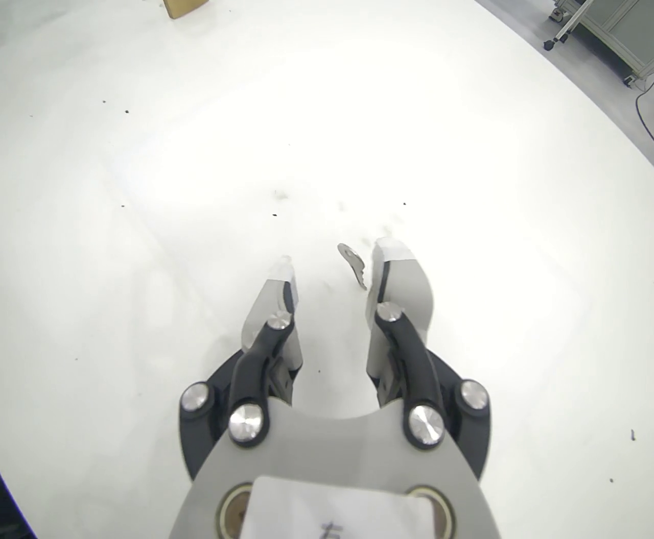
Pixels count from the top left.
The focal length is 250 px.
Can you tell how far point (299, 292) is from the camera? Report lengths in centimeters. A rough figure will do. Number only.
15
Of the flat key at pixel (355, 267) and point (540, 136), which one is farther from the camera?
point (540, 136)
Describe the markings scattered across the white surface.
The white surface has small dark specks and a few faint grey smudges.
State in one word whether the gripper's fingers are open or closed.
Open
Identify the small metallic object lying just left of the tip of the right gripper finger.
It is a small metal key.
